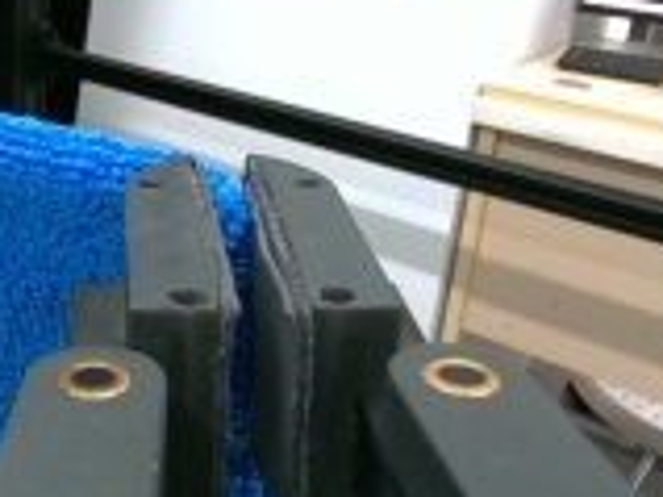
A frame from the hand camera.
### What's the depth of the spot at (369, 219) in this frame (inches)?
around 62.6 inches

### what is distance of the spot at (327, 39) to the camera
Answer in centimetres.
around 151.7 centimetres

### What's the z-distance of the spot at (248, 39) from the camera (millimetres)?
around 1591 millimetres

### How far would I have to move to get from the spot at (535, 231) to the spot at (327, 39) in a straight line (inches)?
around 17.6 inches

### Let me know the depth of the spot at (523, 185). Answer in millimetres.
around 1110 millimetres

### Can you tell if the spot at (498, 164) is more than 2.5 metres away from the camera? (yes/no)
no

